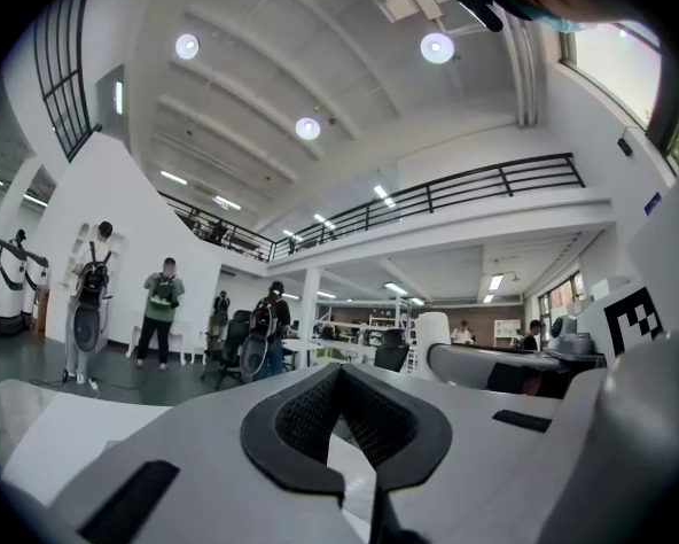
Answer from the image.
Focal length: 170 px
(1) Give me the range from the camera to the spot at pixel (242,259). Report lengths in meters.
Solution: It's roughly 4.71 m from the lens.
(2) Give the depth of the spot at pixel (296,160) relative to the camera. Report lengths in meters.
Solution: It's about 5.13 m away.
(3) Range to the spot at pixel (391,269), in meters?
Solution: Around 3.71 m.
